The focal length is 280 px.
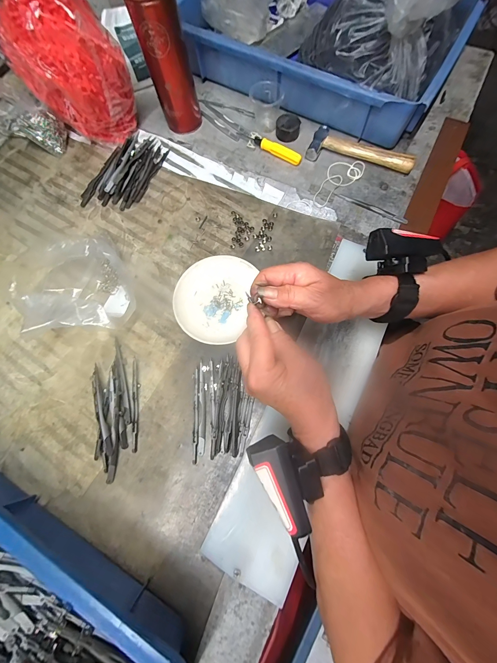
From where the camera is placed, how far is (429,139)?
43.4cm

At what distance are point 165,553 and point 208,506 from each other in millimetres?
61

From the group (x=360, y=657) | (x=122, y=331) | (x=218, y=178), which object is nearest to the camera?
(x=360, y=657)

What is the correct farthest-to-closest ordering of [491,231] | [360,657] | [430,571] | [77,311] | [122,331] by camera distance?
[491,231] → [122,331] → [77,311] → [360,657] → [430,571]

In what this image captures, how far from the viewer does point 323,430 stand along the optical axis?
0.784 ft

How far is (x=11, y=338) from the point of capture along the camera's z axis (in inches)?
14.87

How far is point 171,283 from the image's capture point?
0.390 metres

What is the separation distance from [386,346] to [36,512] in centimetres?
41.0

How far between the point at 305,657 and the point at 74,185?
77.2cm

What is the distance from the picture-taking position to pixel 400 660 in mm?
186

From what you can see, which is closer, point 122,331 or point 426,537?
point 426,537

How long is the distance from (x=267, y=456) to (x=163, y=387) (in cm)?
17.8

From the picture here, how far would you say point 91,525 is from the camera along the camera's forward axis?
0.314m

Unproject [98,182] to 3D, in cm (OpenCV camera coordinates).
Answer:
(-23.3, -23.5, 43.5)

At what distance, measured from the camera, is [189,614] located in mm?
291

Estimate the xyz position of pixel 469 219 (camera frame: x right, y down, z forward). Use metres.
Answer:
(0.894, -0.458, 1.109)

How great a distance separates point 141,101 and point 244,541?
2.241 feet

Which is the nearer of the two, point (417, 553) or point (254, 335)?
point (417, 553)

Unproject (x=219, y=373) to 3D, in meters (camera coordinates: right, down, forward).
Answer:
(-0.035, 0.049, 0.341)

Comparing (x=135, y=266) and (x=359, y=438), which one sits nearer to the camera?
(x=359, y=438)

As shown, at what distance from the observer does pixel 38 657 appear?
22.3cm

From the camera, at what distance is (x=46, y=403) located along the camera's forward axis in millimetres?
353

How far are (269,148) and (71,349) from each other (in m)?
0.415
